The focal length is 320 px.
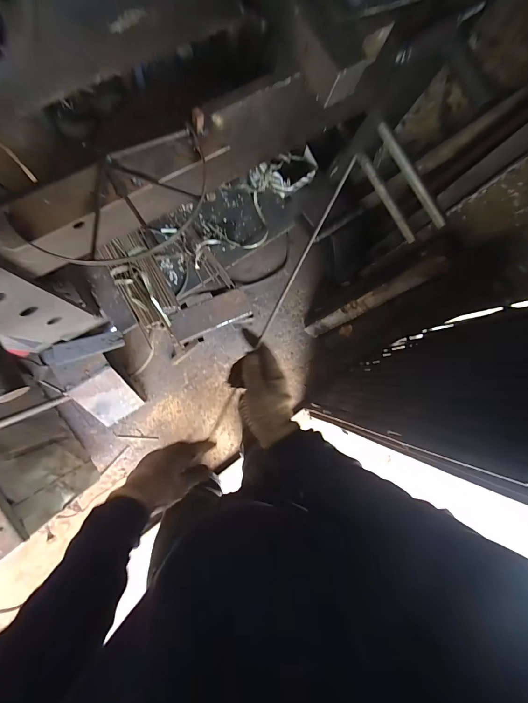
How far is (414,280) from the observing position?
90.4cm

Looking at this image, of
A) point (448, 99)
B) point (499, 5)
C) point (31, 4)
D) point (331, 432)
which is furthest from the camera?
point (331, 432)

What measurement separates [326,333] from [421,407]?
435mm

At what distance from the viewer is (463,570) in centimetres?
31.4

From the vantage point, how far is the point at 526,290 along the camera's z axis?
32.56 inches

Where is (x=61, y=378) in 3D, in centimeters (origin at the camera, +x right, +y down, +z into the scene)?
(-64.0, 8.2, 99.2)

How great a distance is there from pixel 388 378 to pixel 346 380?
0.529 ft

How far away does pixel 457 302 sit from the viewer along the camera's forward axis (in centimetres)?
97.2

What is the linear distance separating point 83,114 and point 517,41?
1400mm

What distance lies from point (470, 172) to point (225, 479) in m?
1.27

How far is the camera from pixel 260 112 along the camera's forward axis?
17.14 inches

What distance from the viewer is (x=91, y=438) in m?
1.22

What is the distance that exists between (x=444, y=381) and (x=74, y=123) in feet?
5.49

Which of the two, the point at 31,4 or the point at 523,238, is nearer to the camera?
the point at 31,4

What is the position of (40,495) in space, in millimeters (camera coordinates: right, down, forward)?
(-593, 382, 841)

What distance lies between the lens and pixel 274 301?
4.400 ft

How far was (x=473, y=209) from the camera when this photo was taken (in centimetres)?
81.5

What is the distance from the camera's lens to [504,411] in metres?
0.84

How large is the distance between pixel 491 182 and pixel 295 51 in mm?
587

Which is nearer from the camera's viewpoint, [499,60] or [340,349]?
[499,60]

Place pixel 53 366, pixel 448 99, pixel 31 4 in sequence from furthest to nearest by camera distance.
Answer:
1. pixel 53 366
2. pixel 448 99
3. pixel 31 4

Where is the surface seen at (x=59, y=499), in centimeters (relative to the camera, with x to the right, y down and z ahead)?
(-57.9, 41.6, 89.5)

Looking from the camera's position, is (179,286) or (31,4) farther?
(179,286)
